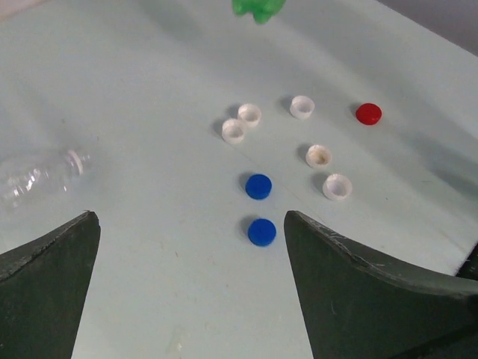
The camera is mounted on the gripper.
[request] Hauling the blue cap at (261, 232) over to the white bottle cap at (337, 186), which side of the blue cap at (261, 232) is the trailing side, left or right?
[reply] Left.
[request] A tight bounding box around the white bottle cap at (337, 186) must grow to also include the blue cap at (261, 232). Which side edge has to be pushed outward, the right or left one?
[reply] Left.
